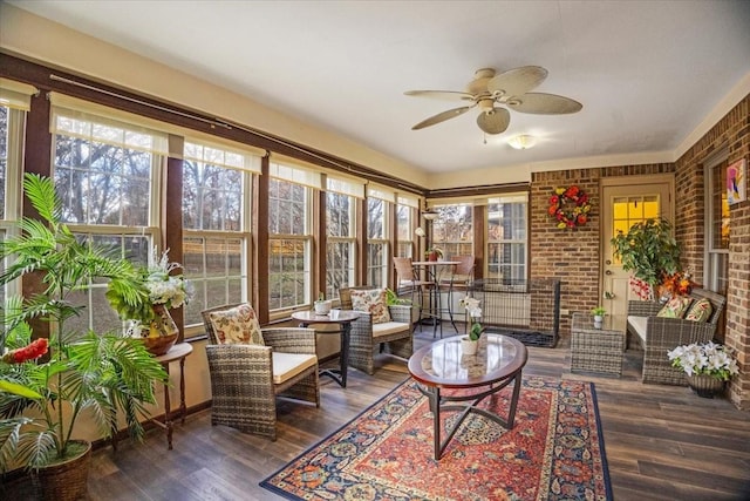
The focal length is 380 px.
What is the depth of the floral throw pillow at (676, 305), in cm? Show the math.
Endpoints: (656, 316), (692, 298)
Real size ≈ 39.6 cm
Size in the image = √((692 - 656)² + (316 - 298)²) = 40 px
Depth = focal length · real size / size in the image = 380 · 39.6 / 40 = 376.2 cm
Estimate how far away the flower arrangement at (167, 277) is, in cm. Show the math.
Endpoints: (168, 250), (168, 308)
Real size ≈ 35.7 cm
Size in the image = 308 - 250 = 58 px
Depth = focal length · real size / size in the image = 380 · 35.7 / 58 = 233.9 cm
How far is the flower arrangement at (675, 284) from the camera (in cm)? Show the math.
Endpoints: (660, 285), (695, 285)
Real size ≈ 34.5 cm
Size in the image = 695 - 660 = 35 px
Depth = focal length · real size / size in the image = 380 · 34.5 / 35 = 374.6 cm
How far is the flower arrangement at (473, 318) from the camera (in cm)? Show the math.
Endpoints: (467, 295), (477, 340)
Real size ≈ 34.8 cm
Size in the image = √((477 - 467)² + (340 - 295)²) = 46 px
Depth = focal length · real size / size in the image = 380 · 34.8 / 46 = 287.5 cm
